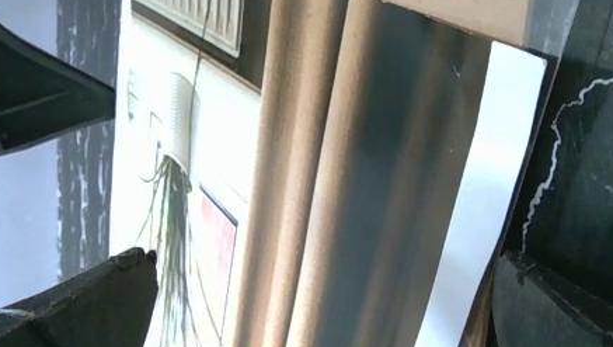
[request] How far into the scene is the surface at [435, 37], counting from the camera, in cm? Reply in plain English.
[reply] From where the picture was taken, the surface at [435, 37] is about 15.9 cm away.
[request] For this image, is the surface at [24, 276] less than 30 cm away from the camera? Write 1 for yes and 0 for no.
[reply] 0
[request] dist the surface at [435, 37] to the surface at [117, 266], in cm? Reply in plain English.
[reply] The surface at [435, 37] and the surface at [117, 266] are 9.7 cm apart.
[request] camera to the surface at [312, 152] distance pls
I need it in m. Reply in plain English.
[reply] From the lens, the surface at [312, 152] is about 0.211 m away.
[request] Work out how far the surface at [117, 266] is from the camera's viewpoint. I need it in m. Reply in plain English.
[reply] Seen from the camera, the surface at [117, 266] lies at a depth of 0.131 m.
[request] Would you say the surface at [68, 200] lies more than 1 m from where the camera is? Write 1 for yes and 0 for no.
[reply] 0
